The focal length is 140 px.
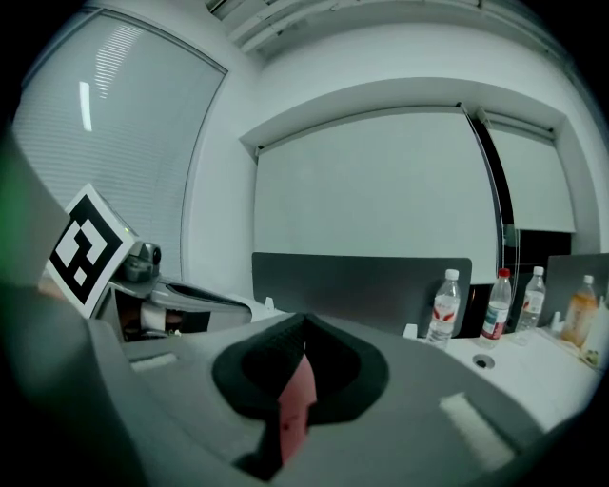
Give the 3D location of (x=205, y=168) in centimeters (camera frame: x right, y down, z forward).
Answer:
(-54.8, -41.1, 64.4)

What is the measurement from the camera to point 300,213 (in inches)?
28.98

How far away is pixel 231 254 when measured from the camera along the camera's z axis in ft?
2.688

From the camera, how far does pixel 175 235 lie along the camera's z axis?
1.821ft

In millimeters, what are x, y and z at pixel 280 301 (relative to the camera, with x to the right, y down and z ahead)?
(-103, 245, 570)

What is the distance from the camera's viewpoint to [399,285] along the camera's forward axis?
1.157ft

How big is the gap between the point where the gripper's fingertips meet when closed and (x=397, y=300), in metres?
0.383

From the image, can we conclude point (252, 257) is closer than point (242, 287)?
Yes

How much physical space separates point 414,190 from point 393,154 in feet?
0.617

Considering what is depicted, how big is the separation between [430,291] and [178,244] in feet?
3.286

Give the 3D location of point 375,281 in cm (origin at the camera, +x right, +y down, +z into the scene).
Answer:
(20.5, 11.0, 38.7)

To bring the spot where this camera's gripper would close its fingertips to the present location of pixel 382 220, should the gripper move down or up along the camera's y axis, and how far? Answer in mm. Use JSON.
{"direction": "up", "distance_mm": 149}

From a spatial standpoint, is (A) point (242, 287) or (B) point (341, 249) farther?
(A) point (242, 287)

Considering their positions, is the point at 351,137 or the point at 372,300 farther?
the point at 351,137

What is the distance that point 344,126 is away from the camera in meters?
0.614

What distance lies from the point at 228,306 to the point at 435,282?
464 mm

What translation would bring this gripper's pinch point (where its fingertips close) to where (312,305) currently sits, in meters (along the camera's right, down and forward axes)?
(0.035, 0.173, 0.387)

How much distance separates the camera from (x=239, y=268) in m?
0.866

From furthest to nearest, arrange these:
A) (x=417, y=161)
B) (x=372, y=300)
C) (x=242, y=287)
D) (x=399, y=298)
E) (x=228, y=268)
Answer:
(x=242, y=287) > (x=228, y=268) > (x=417, y=161) > (x=372, y=300) > (x=399, y=298)

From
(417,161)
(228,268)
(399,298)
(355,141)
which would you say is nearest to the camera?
(399,298)

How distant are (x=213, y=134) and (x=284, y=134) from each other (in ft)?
1.452

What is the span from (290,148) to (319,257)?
699 millimetres

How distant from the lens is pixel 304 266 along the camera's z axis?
1.653 ft

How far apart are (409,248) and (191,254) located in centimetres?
99.1

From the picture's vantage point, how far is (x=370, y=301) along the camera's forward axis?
393mm

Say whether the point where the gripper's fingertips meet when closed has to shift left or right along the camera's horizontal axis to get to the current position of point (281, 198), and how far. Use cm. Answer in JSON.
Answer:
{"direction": "left", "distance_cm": 12.9}

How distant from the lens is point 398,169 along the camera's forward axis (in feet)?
1.669
